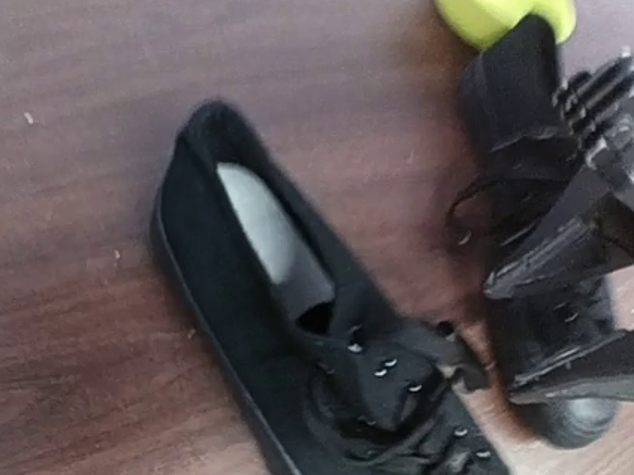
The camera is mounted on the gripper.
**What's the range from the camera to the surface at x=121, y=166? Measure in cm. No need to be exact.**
about 24 cm

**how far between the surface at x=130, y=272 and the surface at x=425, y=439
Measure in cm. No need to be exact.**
about 15 cm

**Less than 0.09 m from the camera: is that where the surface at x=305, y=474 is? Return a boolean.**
false

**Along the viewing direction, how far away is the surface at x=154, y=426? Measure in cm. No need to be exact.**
about 20 cm

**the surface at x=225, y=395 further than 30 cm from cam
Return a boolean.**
false

